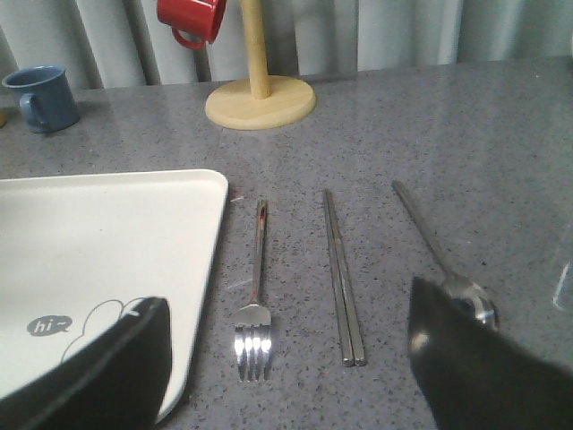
claw tip to the fork distance: 190 millimeters
tool tip to the plate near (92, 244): 319 millimeters
